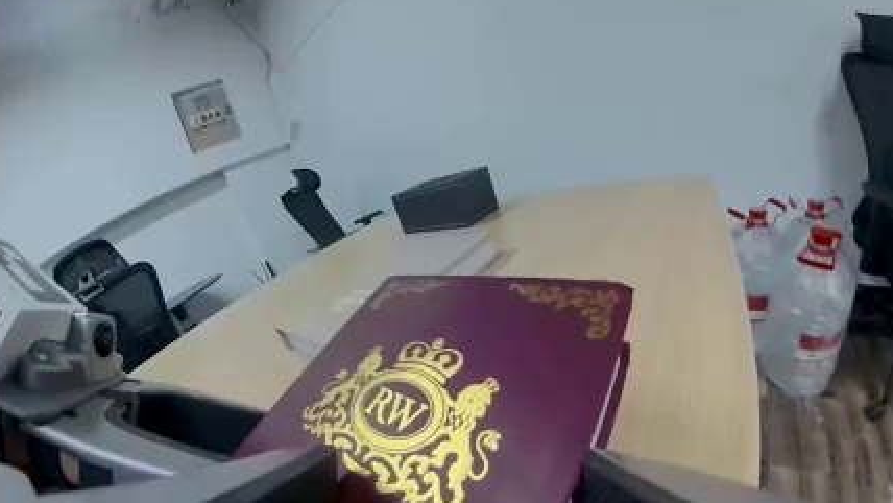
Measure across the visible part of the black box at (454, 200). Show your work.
Actual span ≈ 23.1 cm
Endpoints: (396, 216), (493, 191)
Apparent span = sqrt((493 - 396)^2 + (216 - 191)^2) = 100 px
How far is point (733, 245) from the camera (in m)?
0.263
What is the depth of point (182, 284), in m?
2.083
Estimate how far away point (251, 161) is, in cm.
237.3
